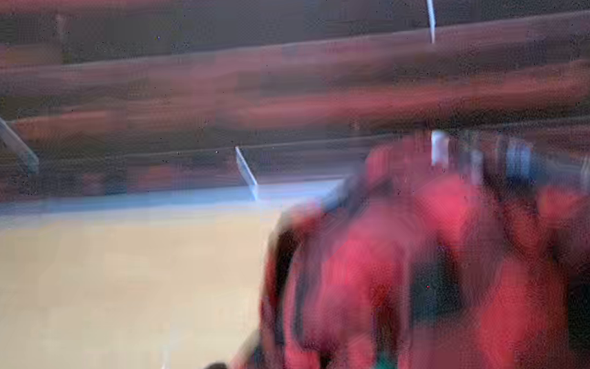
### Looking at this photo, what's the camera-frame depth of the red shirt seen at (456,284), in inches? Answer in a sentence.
From the lens, the red shirt seen at (456,284) is about 9.3 inches away.

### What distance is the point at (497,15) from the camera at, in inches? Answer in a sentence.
Relative to the camera, the point at (497,15) sits at a depth of 13.6 inches.

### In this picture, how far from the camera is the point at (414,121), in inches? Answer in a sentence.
In this image, the depth of the point at (414,121) is roughly 17.6 inches.

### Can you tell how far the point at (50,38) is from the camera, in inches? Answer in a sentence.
Looking through the camera, the point at (50,38) is about 19.2 inches away.

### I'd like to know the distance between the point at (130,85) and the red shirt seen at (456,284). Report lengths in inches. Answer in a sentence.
The red shirt seen at (456,284) lies at a distance from the point at (130,85) of about 15.0 inches.

